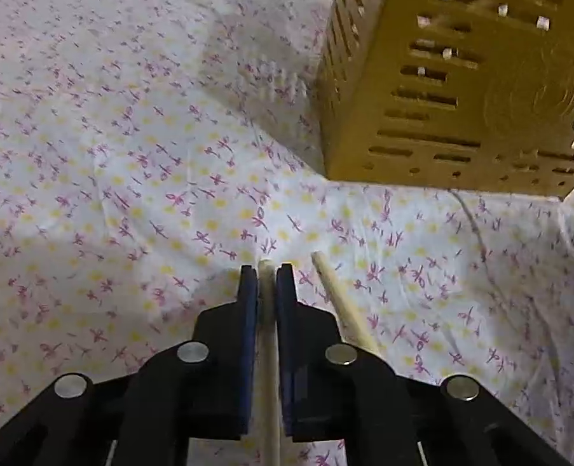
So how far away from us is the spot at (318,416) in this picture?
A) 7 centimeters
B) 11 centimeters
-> A) 7 centimeters
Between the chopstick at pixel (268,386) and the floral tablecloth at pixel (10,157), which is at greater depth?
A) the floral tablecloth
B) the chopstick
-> A) the floral tablecloth
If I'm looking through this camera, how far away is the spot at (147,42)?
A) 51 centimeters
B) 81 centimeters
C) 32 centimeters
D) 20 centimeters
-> D) 20 centimeters
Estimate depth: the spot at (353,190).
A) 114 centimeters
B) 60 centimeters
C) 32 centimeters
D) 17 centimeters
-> D) 17 centimeters
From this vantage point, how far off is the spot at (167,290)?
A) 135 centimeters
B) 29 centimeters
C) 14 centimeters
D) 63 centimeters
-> C) 14 centimeters
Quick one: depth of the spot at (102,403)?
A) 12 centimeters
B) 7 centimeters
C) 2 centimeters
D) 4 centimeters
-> B) 7 centimeters
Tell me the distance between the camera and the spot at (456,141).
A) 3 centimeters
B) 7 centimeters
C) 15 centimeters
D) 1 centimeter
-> C) 15 centimeters
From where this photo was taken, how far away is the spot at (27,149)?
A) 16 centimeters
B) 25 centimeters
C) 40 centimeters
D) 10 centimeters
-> A) 16 centimeters
